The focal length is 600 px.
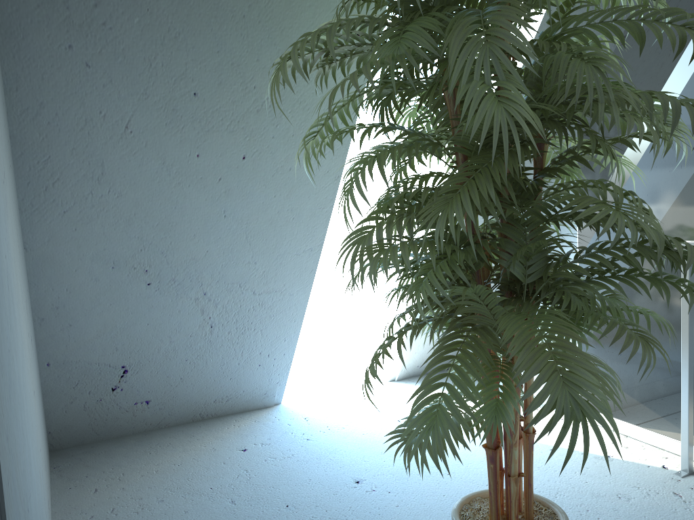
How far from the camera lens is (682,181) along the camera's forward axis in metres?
2.26

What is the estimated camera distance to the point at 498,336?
1.38 m

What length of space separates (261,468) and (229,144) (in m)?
1.30

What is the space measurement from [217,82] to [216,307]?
1014 mm

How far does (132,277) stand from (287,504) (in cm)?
101

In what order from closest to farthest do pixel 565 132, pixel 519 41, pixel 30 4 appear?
pixel 519 41
pixel 565 132
pixel 30 4

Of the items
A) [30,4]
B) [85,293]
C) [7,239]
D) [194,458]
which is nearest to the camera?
[7,239]

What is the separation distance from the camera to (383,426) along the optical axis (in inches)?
111

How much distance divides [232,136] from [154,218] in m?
0.41

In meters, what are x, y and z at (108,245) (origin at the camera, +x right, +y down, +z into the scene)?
(-0.84, -0.05, 2.12)

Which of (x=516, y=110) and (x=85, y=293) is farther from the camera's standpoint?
(x=85, y=293)

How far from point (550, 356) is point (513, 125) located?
0.40m

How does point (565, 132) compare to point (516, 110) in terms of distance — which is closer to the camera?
point (516, 110)

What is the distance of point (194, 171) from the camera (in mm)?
2067

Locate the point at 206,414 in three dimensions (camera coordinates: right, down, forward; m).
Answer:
(-0.71, 0.78, 3.02)

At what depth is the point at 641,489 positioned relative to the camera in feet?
6.96

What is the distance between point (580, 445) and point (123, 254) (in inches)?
78.0

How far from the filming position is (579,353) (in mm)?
1043

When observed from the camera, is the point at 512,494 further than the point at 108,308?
No

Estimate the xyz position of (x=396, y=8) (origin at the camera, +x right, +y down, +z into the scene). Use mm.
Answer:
(116, -586, 1399)

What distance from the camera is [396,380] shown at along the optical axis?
3.52 metres

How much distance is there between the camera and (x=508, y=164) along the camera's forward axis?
124 centimetres

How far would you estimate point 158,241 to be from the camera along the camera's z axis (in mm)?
2200
